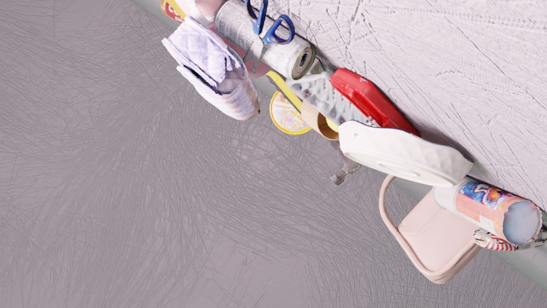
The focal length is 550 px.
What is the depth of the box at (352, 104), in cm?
85.3
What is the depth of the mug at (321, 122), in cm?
111.6
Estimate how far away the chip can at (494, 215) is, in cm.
89.5
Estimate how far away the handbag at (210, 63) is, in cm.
83.3
